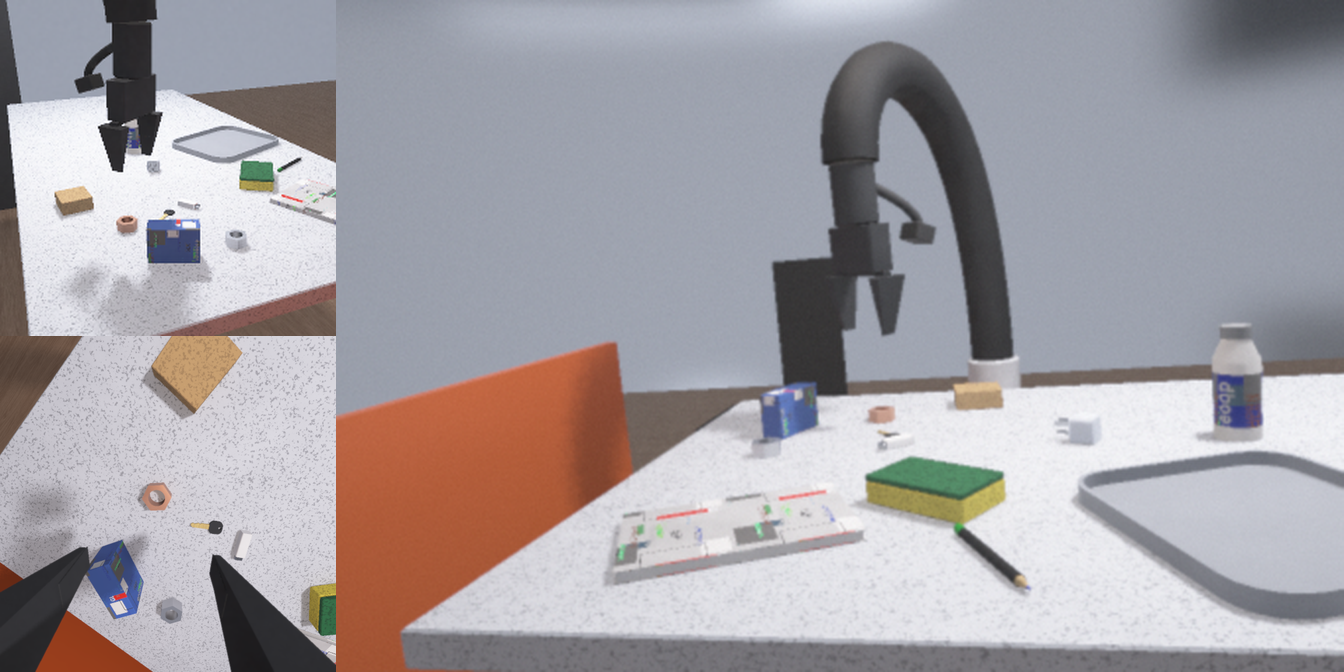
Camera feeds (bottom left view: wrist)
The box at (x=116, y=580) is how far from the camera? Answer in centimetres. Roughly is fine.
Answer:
21 centimetres
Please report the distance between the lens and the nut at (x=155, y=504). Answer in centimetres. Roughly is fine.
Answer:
23 centimetres
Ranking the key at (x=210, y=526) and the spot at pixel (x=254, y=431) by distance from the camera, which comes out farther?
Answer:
the key at (x=210, y=526)
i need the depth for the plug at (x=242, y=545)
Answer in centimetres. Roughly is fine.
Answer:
25 centimetres
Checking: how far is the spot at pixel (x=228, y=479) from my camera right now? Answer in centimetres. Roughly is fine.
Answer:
23 centimetres
